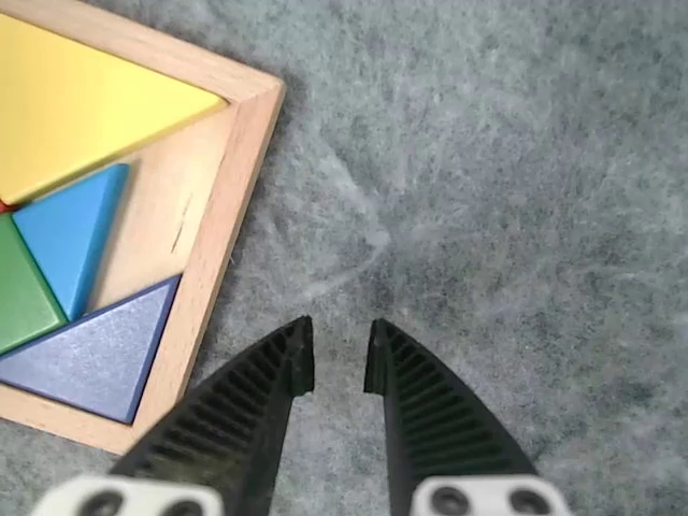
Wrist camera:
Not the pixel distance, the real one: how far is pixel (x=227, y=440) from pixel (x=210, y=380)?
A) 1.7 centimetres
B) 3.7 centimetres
A
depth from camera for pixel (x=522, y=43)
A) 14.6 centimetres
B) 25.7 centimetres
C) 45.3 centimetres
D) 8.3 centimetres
A
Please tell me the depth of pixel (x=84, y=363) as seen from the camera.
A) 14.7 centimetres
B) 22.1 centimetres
A
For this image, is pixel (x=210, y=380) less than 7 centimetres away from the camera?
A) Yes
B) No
B
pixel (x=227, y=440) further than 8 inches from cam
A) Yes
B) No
B
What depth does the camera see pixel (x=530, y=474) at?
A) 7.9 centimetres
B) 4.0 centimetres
A
